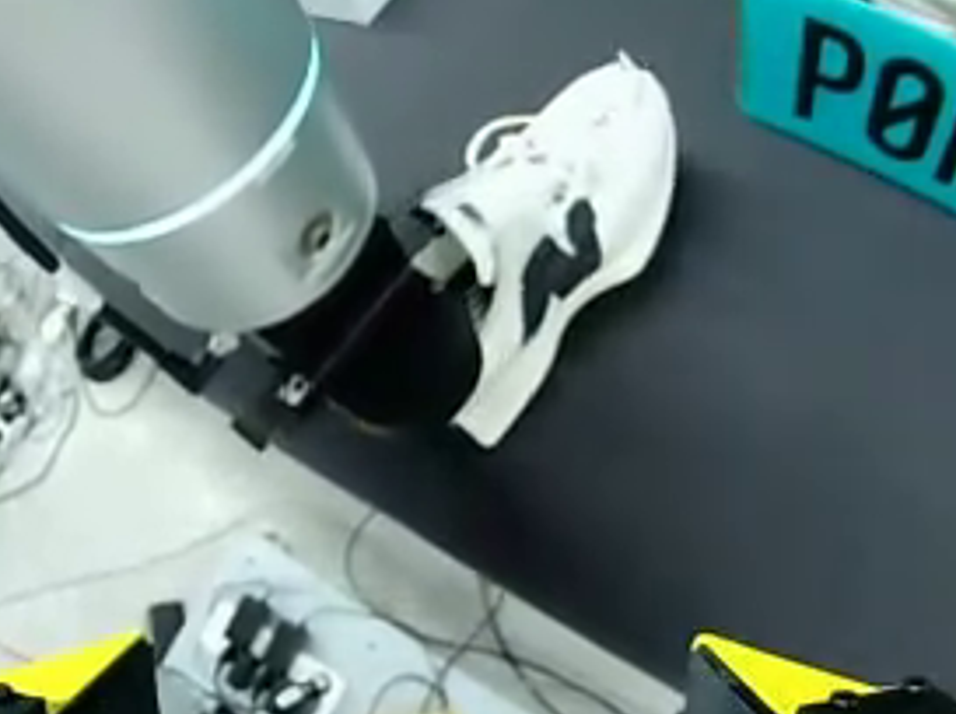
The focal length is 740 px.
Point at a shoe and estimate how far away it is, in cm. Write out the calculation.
Pixel: (555, 211)
Edges: (463, 175), (603, 292)
Size in the image = √((603 − 463)² + (292 − 175)²) = 182 px
Real size ≈ 11.9 cm
Distance = focal length × real size / size in the image = 740 × 11.9 / 182 = 48.4 cm
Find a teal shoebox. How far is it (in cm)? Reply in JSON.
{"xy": [866, 85], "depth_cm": 41.2}
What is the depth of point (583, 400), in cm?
50.1
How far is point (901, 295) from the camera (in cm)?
44.8
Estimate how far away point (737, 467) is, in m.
0.452
